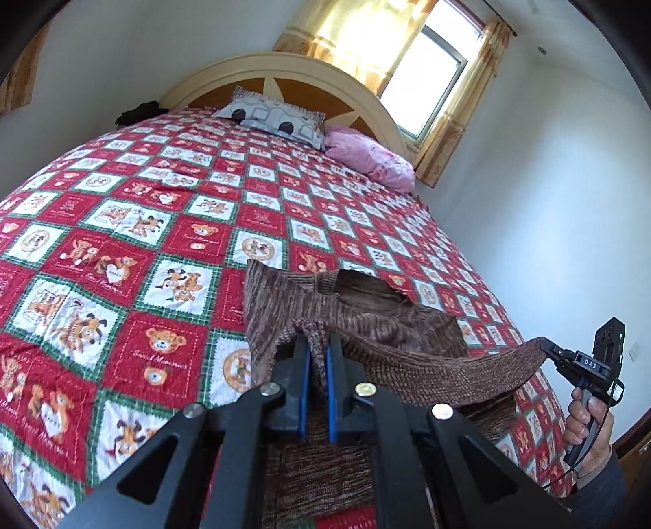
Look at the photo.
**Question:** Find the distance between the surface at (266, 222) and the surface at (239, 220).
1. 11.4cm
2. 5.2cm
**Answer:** 2

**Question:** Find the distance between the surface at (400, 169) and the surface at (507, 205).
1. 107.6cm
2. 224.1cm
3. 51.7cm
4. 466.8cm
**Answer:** 1

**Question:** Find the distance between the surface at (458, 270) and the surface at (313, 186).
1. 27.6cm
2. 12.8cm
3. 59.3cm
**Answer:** 3

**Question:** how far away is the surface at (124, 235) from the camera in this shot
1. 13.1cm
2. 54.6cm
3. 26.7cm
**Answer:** 3

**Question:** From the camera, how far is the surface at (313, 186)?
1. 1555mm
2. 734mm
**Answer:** 2

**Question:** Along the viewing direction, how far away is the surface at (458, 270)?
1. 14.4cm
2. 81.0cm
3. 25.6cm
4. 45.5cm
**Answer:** 2

